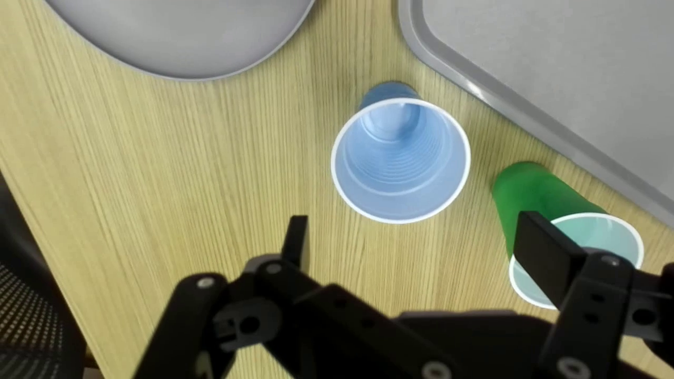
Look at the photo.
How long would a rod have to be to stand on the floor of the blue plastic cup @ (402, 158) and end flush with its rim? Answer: 4.7 in.
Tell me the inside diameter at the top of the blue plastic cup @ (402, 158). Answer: 3.3 in.
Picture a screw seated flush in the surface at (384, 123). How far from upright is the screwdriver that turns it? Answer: 5°.
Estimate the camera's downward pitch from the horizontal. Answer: 60°.
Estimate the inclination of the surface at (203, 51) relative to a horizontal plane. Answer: 11°.
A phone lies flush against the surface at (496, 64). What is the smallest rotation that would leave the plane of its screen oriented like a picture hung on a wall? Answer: 90°.
